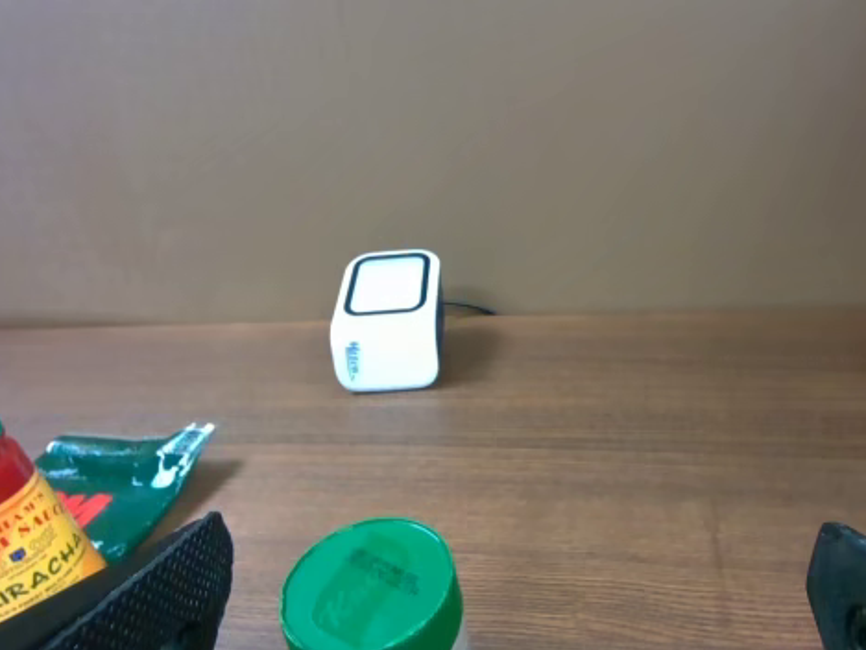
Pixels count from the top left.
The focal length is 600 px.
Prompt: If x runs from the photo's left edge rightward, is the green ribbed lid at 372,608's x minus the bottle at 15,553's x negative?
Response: No.

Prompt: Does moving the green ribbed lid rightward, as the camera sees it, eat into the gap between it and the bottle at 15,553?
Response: No.

